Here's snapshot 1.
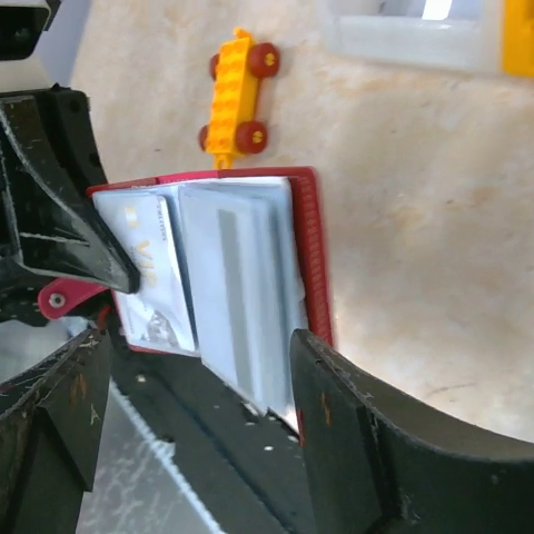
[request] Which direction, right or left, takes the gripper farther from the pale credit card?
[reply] right
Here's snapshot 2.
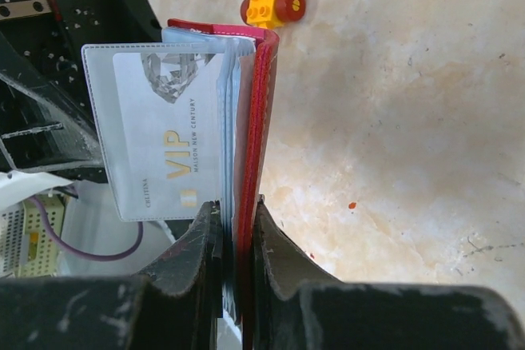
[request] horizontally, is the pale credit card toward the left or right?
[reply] left
